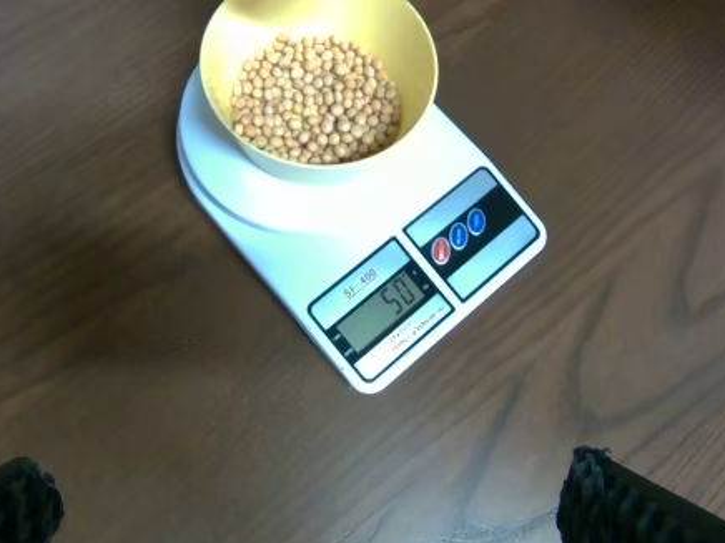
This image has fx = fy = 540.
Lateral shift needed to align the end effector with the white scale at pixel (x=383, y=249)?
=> 1.6 inches to the right.
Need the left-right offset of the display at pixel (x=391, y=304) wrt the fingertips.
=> 1.8 inches to the right.
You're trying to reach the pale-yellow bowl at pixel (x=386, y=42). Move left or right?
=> Right.
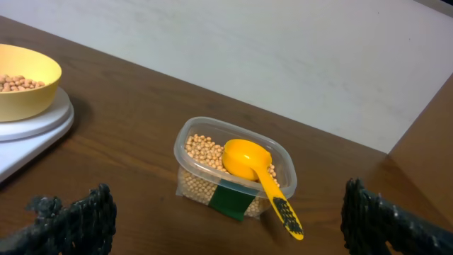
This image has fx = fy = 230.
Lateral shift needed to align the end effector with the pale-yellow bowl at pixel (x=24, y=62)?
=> 10.5 inches to the left.
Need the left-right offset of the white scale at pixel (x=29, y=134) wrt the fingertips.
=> 8.7 inches to the left.
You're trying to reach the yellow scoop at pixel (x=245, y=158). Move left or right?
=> Right.
